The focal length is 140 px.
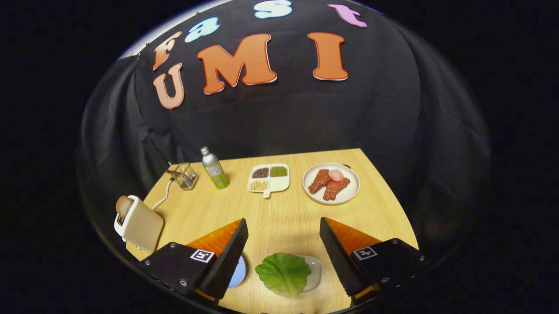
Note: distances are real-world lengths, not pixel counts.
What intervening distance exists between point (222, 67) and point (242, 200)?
646 millimetres

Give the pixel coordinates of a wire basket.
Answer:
(187, 175)

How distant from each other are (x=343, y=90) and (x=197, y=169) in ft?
2.77

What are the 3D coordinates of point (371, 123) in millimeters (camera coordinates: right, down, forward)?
(426, -219, 579)

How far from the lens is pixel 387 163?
0.71 meters

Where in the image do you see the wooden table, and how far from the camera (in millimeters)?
(279, 218), 396 millimeters

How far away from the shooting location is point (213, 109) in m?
0.62

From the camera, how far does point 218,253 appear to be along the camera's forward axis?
2.89 inches

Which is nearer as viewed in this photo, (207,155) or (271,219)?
(271,219)

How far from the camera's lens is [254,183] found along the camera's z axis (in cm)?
52.8

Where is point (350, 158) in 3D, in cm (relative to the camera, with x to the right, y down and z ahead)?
(30.2, -2.1, 60.4)

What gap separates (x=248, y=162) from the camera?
2.263ft

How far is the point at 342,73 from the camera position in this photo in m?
0.44

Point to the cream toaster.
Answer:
(139, 224)

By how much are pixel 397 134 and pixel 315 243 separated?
0.72 metres

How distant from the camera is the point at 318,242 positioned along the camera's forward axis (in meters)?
0.31

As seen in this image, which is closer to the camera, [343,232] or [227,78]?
[343,232]

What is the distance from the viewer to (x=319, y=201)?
40.7 centimetres

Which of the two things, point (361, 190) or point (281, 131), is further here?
point (281, 131)

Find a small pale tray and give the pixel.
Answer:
(316, 271)

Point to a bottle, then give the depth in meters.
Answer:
(214, 167), 0.472 meters

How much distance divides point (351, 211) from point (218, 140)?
2.534 ft
